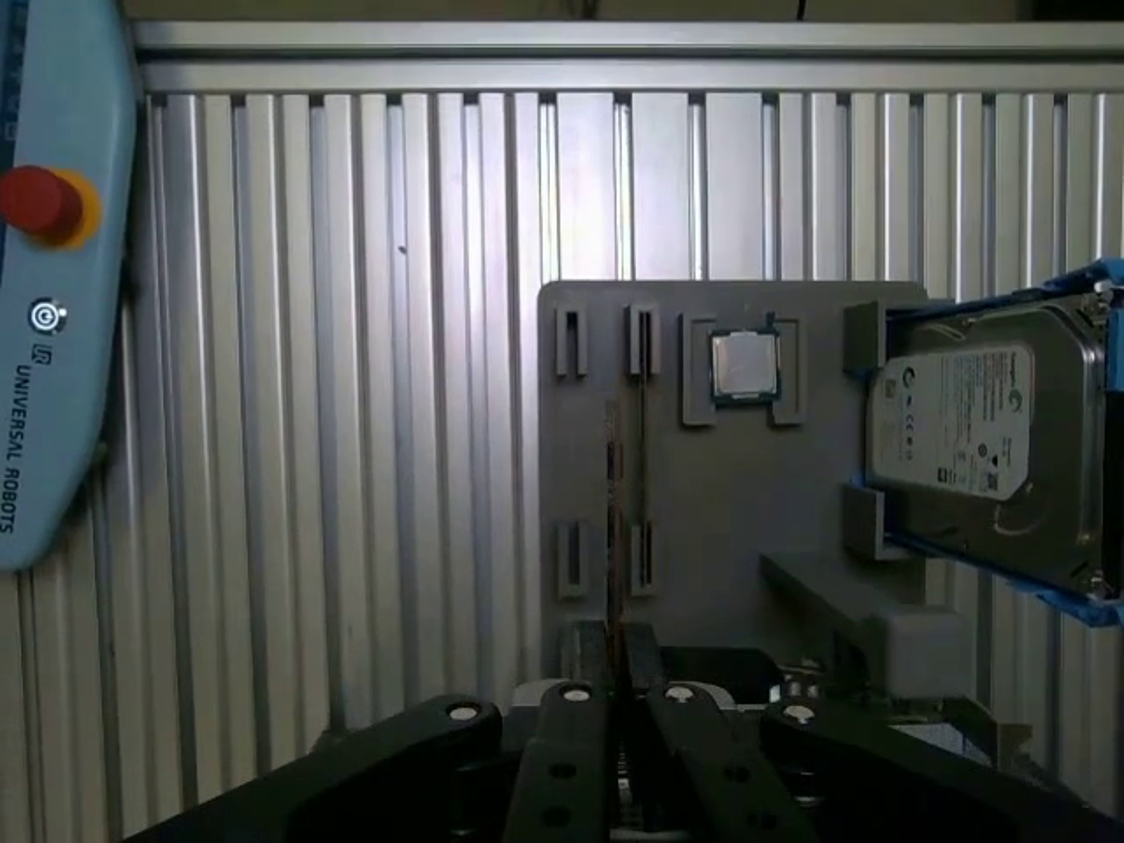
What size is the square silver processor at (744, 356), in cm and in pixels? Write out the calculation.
Physical size ≈ 3.4 cm
Endpoints: (744, 331), (744, 399)
Size in pixels = 399 − 331 = 68 px
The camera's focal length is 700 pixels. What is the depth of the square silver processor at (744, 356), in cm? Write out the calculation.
Depth = focal length × physical size / size in pixels = 700 × 3.4 / 68 = 35.0 cm
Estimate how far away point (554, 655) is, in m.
0.365
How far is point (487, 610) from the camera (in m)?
0.367
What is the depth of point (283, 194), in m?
0.354
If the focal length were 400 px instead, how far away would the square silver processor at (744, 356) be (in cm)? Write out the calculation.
Depth = focal length × physical size / size in pixels = 400 × 3.4 / 68 = 20.0 cm
